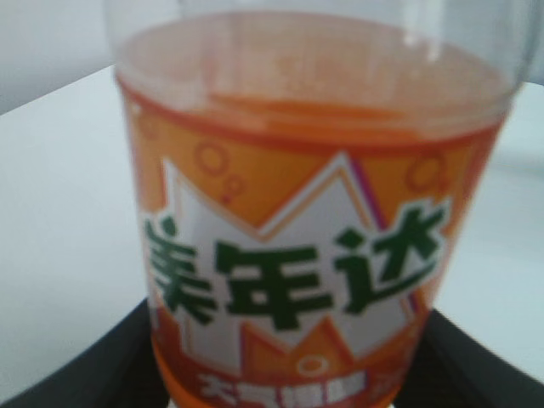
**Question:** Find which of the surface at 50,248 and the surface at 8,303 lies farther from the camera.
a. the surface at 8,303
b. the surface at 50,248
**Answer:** b

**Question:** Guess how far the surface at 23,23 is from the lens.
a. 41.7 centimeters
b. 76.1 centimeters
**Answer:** a

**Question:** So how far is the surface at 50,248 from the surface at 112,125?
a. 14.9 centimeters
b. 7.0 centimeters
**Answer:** a

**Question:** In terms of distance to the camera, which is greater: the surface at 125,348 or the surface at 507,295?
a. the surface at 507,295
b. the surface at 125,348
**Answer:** a

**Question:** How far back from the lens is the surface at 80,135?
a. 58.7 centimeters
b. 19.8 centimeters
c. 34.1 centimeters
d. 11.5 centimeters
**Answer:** c

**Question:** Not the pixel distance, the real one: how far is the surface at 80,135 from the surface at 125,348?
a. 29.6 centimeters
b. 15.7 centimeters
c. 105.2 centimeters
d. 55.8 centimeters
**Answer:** a

